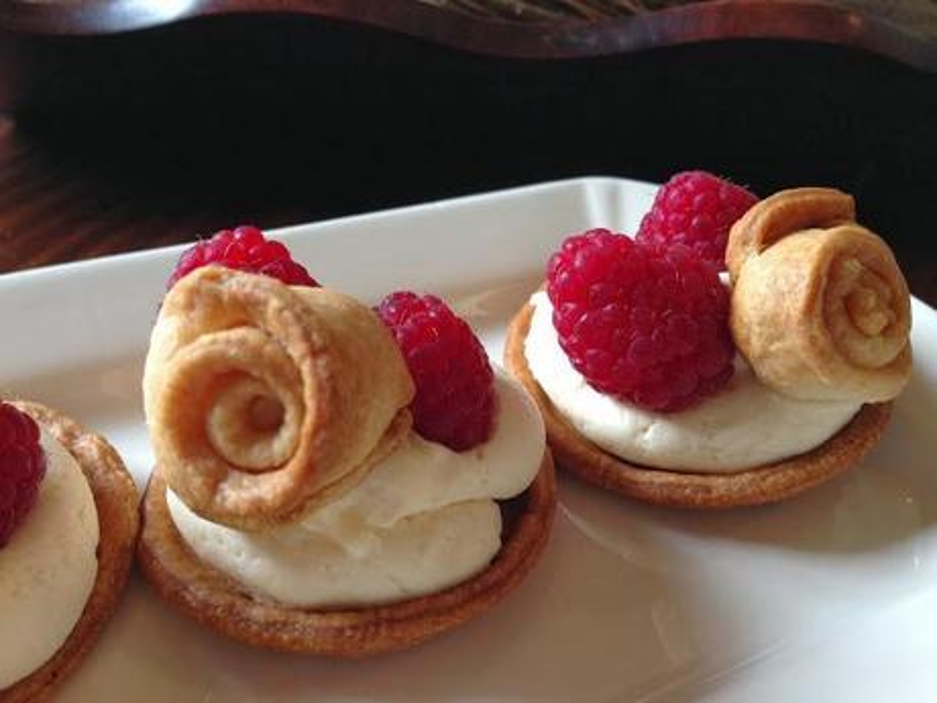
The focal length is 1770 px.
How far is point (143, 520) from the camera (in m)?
0.22
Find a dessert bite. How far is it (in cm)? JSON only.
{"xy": [331, 461], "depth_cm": 19.9}
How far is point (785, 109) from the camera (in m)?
0.30
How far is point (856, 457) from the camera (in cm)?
24.0
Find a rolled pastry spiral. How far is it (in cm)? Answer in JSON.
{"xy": [269, 396], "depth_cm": 20.2}
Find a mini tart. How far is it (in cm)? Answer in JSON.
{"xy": [339, 624], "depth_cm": 21.0}
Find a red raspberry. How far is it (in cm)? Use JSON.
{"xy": [640, 318], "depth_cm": 22.9}
